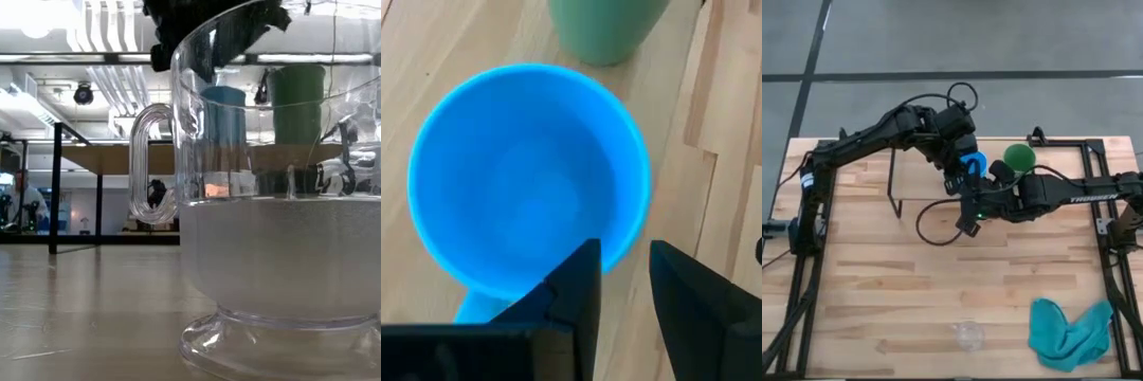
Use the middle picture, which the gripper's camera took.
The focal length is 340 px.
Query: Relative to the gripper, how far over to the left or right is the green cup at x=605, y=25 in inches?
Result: Left 0.2 in.
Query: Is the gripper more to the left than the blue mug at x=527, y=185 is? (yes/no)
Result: No.
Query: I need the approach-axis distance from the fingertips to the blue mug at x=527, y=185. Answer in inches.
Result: 3.4 in.
